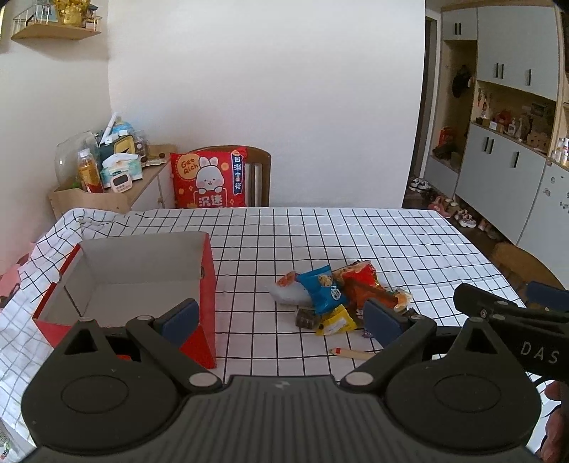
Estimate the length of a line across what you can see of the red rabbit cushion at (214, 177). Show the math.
Real span ≈ 33.2 cm
Opposite edges: (173, 180), (245, 176)
Span in the image = √((245 - 173)² + (180 - 176)²) = 72 px
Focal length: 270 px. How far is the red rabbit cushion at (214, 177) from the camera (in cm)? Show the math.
Depth = focal length · real span / span in the image = 270 · 33.2 / 72 = 124.5 cm
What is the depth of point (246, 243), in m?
0.607
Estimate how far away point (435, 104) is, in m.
2.399
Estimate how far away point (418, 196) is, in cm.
265.4
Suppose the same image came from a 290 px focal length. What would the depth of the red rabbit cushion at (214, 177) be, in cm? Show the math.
Depth = focal length · real span / span in the image = 290 · 33.2 / 72 = 133.7 cm
